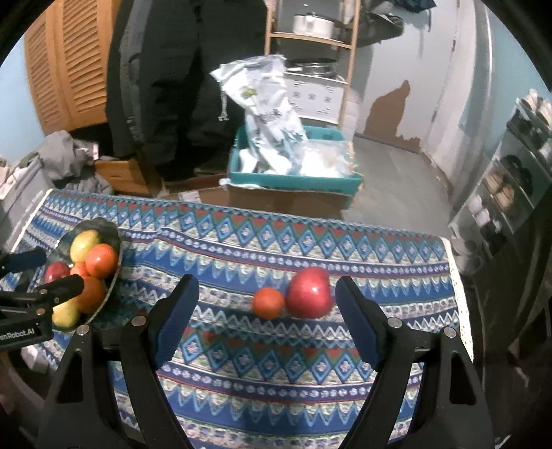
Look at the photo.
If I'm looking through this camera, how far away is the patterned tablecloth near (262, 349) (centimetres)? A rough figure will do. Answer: That's 26 centimetres.
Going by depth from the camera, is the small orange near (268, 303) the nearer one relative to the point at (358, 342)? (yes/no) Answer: no
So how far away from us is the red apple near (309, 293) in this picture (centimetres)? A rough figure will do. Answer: 25 centimetres from the camera.
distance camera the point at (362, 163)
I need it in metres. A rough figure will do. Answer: 1.23 metres from the camera.
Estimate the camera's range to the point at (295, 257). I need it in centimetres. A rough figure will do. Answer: Looks like 35 centimetres.
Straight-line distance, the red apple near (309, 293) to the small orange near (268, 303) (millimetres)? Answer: My estimate is 55 millimetres.
